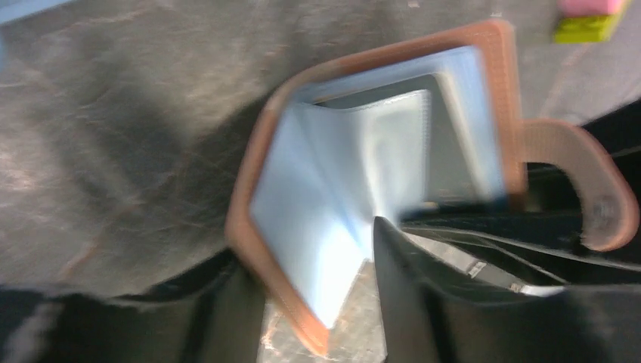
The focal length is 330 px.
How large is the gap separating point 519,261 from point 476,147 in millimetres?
76

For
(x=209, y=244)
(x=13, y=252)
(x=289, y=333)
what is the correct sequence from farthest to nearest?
(x=289, y=333), (x=209, y=244), (x=13, y=252)

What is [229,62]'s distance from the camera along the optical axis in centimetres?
12.2

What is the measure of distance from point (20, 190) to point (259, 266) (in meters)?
0.075

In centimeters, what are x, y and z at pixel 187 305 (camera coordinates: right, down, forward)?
(-2.7, 2.4, 6.4)

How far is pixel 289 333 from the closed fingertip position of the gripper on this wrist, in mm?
75

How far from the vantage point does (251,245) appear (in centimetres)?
10.1

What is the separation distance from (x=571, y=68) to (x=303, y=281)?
0.319 m

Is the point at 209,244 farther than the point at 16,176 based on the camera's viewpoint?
Yes

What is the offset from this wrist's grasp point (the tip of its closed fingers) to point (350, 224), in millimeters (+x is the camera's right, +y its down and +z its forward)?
(13, 0, 0)

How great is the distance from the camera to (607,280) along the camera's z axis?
130 millimetres

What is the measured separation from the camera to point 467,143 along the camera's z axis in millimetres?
124

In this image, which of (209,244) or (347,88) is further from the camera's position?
(209,244)

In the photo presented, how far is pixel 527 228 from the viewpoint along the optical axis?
132mm

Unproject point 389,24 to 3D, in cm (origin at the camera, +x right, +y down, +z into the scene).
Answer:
(3.1, -7.8, 16.0)

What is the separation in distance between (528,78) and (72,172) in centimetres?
29.4

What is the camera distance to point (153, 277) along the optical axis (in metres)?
0.128

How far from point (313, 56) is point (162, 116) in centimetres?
6.6

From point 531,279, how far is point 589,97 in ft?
0.920

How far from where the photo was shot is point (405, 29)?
0.167m

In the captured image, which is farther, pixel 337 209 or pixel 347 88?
pixel 337 209

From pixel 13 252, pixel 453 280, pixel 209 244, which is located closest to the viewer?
pixel 453 280

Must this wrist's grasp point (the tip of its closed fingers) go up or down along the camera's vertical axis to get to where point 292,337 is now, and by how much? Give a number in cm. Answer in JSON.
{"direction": "down", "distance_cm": 6.9}

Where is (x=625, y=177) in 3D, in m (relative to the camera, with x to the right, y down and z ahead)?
(0.104, -0.002, 0.112)

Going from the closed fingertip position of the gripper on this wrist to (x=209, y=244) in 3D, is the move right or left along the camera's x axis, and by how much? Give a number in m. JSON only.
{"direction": "left", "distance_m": 0.047}

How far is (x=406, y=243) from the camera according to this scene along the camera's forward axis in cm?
10.9

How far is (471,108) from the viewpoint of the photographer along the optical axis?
0.376ft
